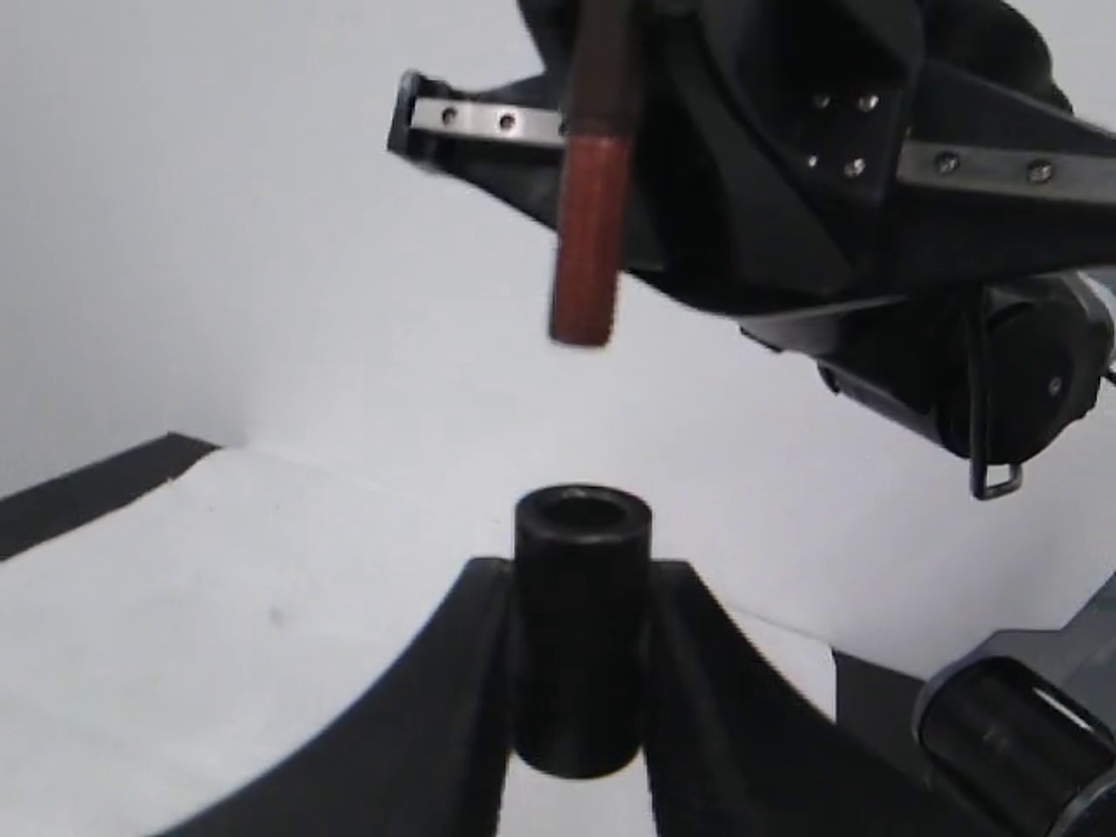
- How far back from the lens is the black sleeve? In inches, please.
- ~3.9 inches.
- Any idea how wide the black sleeve is? In inches, please.
- ~0.6 inches.
- Can you estimate how long the black sleeve is? In inches, please.
- ~1.4 inches.
